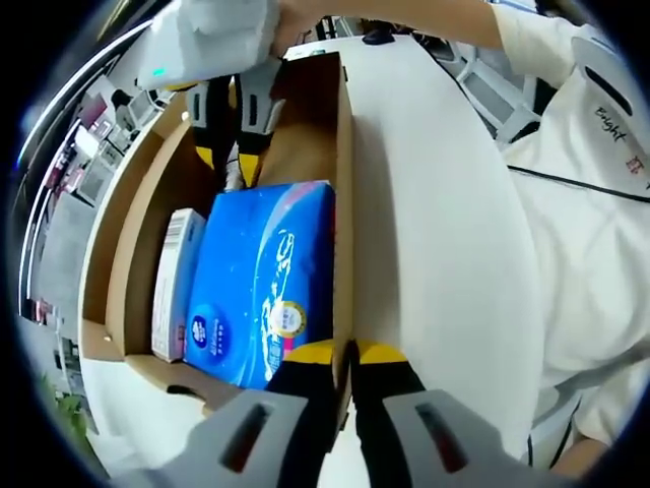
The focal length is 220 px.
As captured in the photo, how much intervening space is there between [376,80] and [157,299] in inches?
15.79

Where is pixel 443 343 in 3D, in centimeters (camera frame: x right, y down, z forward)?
(7.8, 7.2, 13.5)

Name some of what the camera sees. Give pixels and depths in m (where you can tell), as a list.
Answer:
- white table (438, 254): 0.160 m
- white sleeve (536, 43)

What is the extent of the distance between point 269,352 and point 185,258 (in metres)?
0.096

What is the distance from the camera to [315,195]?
5.10 inches

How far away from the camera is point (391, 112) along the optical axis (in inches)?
9.15

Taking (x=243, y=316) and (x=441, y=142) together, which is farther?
(x=441, y=142)

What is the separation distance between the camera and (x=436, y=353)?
13.3 centimetres

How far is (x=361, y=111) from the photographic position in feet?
0.789

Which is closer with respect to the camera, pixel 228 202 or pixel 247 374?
pixel 247 374

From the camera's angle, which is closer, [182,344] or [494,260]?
[182,344]

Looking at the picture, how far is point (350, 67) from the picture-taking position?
30.7 cm

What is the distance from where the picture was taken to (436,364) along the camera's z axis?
130 mm

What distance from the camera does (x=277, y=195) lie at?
13.2cm

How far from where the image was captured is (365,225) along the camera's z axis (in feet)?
0.591

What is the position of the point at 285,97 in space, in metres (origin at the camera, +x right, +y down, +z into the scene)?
(-0.062, -0.175, 0.202)

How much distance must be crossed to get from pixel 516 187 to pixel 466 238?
0.334 ft

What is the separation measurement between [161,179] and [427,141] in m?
0.266
